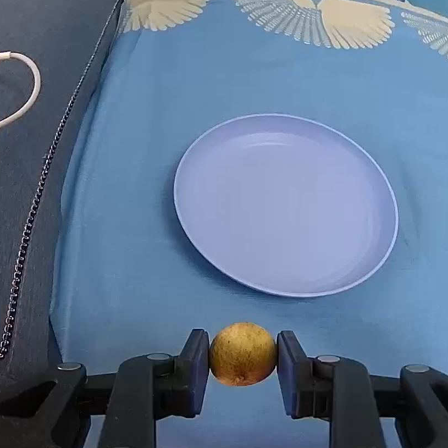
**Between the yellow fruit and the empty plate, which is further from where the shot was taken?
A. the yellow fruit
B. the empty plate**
B

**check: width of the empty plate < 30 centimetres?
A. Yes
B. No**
A

